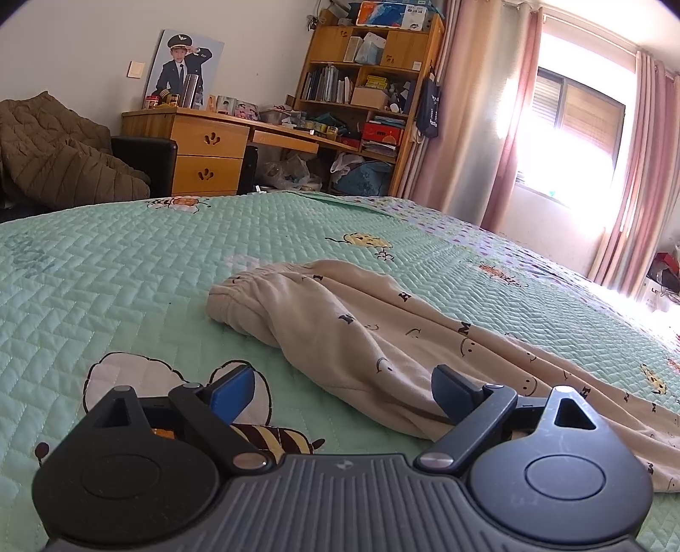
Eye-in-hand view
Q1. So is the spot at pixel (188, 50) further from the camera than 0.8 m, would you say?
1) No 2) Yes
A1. 2

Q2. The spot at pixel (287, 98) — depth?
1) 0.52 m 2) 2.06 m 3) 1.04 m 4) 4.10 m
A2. 2

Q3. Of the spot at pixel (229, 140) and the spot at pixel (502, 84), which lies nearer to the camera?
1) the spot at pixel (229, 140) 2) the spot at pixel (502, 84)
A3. 1

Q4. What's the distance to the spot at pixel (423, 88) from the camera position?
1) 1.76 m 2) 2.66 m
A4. 1

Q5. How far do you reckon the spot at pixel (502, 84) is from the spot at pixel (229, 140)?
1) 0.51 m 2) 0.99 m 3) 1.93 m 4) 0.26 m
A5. 3

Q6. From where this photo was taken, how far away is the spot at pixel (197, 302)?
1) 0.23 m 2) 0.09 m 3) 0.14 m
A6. 1

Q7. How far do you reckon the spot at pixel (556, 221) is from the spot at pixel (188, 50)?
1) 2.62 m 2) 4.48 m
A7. 1

